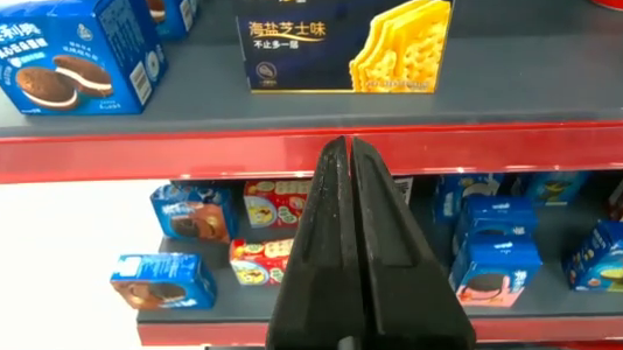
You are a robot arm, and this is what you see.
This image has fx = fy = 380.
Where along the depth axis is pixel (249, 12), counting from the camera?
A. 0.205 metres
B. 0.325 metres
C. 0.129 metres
A

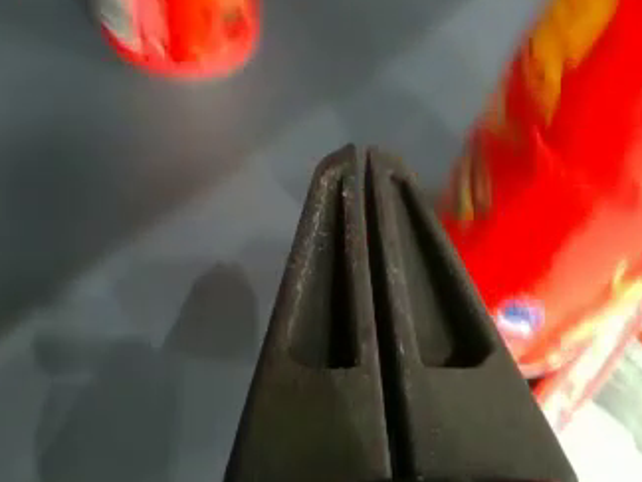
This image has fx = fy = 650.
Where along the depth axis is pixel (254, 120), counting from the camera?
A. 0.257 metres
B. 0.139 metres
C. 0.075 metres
A

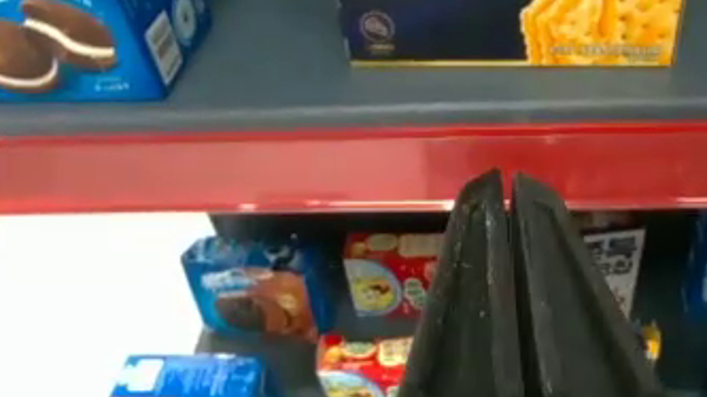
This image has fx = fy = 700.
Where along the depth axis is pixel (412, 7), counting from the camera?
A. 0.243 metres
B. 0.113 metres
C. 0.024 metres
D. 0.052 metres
A

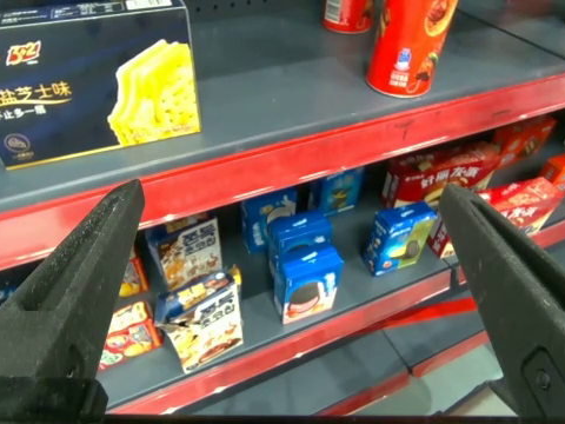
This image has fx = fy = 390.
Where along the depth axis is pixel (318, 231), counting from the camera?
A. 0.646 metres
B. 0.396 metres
A

